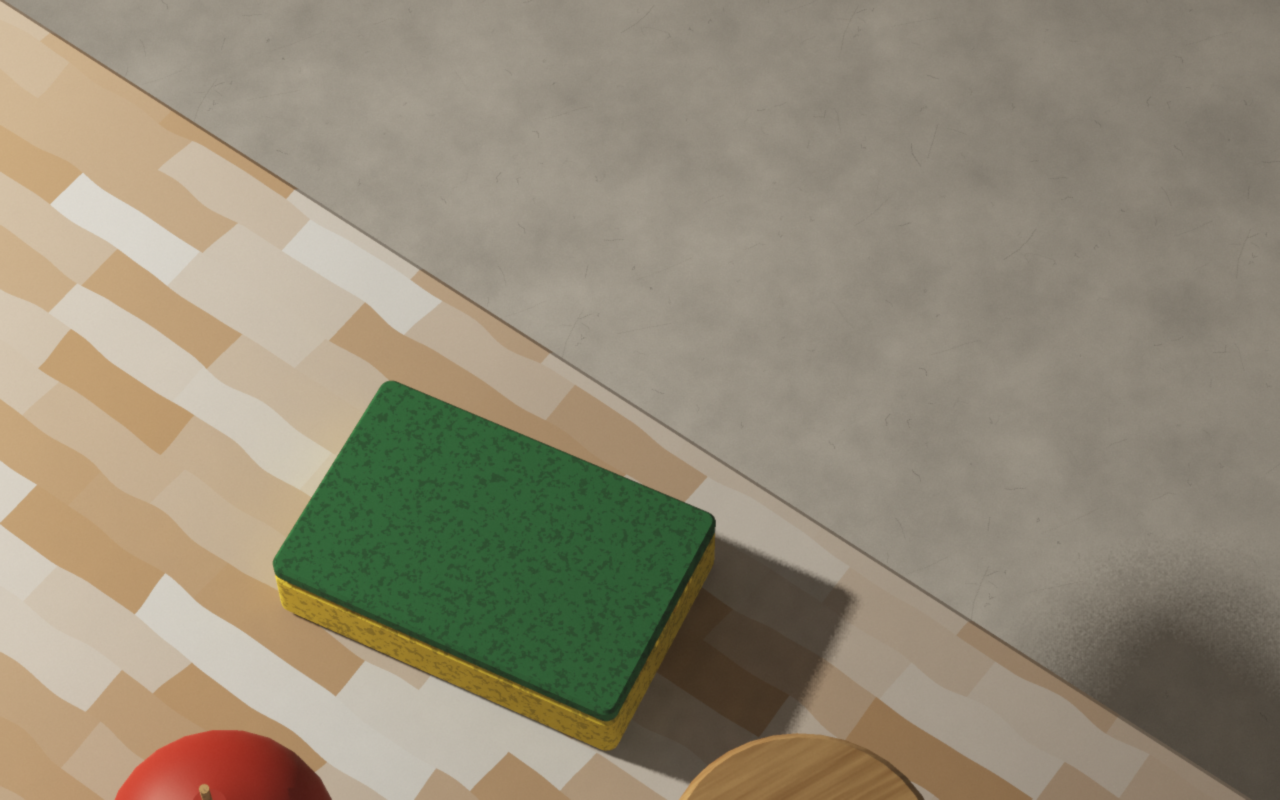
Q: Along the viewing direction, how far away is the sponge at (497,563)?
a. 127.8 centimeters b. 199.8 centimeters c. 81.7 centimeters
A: c
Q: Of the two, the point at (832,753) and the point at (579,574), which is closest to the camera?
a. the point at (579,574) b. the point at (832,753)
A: b
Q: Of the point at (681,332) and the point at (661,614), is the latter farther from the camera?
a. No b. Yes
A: a
